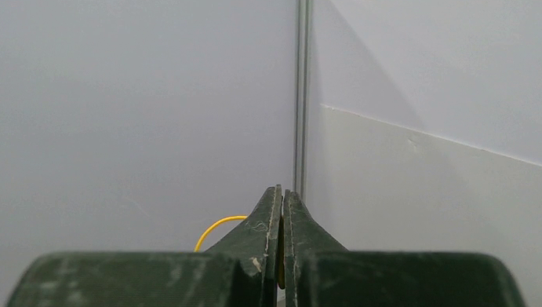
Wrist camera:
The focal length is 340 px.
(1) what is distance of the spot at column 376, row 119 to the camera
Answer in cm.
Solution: 74.7 cm
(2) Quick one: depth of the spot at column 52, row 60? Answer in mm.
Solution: 673 mm
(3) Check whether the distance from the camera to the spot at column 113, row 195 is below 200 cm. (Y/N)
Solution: Y
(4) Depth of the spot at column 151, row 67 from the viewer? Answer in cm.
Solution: 75.7 cm
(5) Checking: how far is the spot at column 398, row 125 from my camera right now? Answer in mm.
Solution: 695 mm
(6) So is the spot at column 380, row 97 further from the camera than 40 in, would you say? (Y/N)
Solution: N
